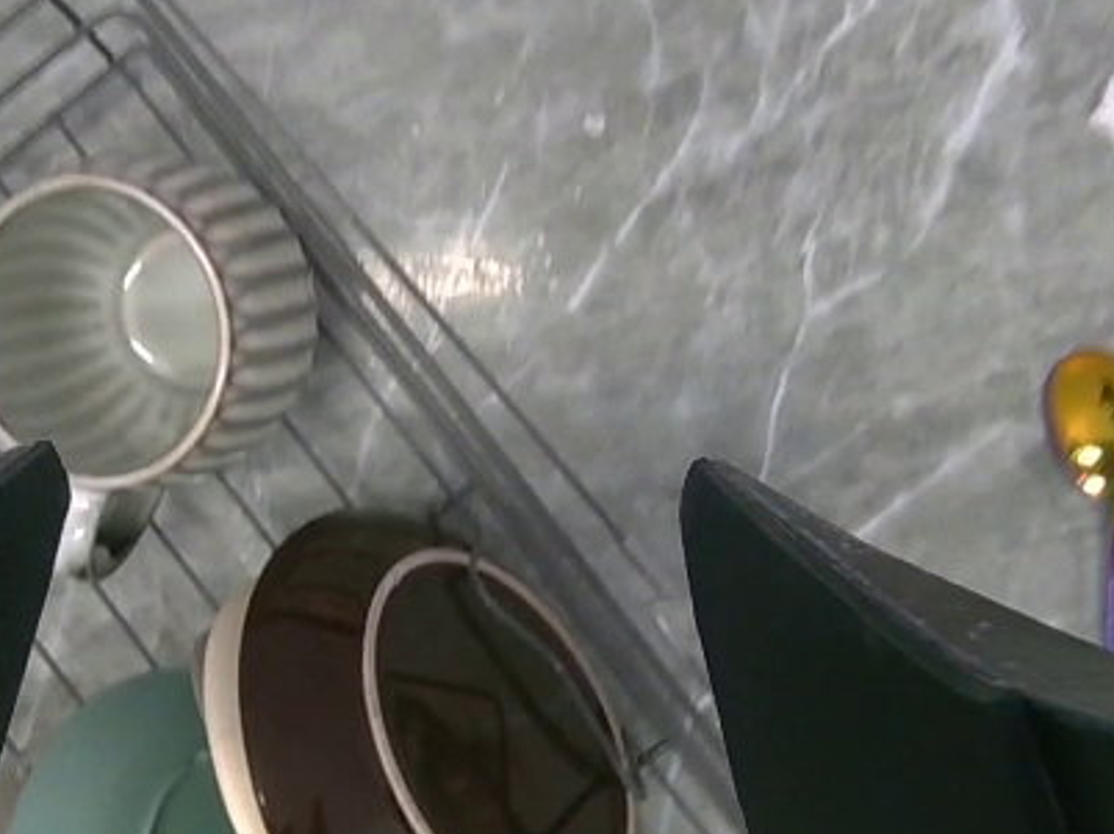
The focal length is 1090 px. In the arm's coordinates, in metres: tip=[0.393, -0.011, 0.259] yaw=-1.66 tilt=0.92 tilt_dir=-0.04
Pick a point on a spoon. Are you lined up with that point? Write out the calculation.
Spoon: at (1109, 422)
Where the gripper would land if lowered straight down: (449, 423)
Error right in the picture ~ 0.224 m
Error up in the picture ~ 0.003 m
Picture right, in the arm's axes = (cos(yaw), sin(yaw)) = (cos(-1.66), sin(-1.66)) = (-0.089, -0.996)
Picture up, in the arm's axes = (-sin(yaw), cos(yaw)) = (0.996, -0.089)
Move = error right * picture right + error up * picture up = 0.224 * (-0.089, -0.996) + 0.003 * (0.996, -0.089) = (-0.017, -0.223) m
Goal = tip + move = (0.393, -0.011) + (-0.017, -0.223) = (0.376, -0.234) m
Length of the move = sqrt((-0.017)**2 + (-0.223)**2) = 0.224 m
Lined up (within 0.02 m)? 0.224 >= 0.02, so no
